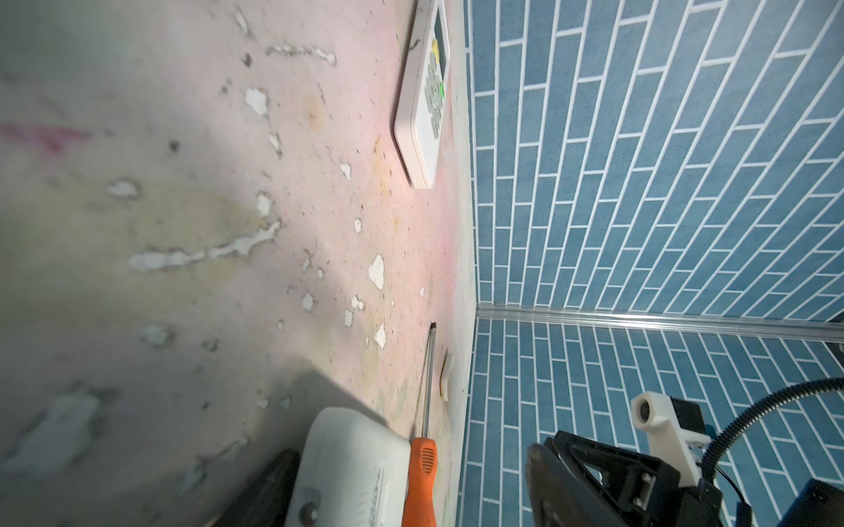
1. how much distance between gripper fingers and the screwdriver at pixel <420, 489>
141 mm
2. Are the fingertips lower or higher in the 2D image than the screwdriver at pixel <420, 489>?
higher
